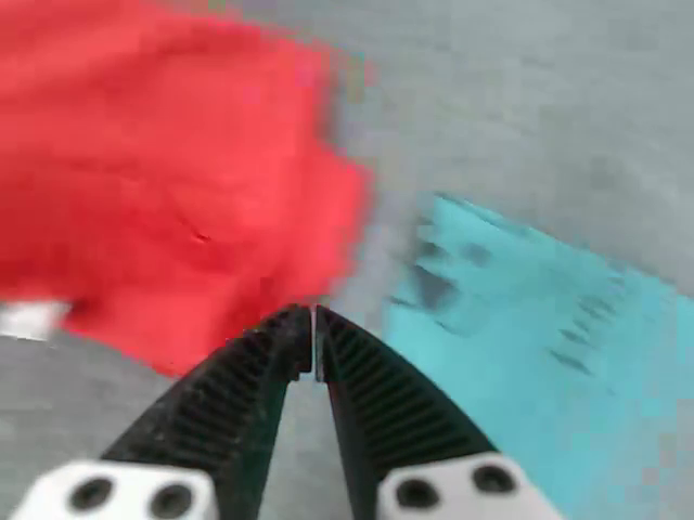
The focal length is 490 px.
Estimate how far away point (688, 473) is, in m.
0.326
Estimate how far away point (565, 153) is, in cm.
26.7
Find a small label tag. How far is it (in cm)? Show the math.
Position in the image: (25, 320)
Edge pixels: (34, 301), (34, 339)
Span in pixels = 339 - 301 = 38 px
Real span ~ 1.7 cm
Distance = focal length * real span / span in pixels = 490 * 1.7 / 38 = 21.9 cm
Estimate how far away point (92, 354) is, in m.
0.226
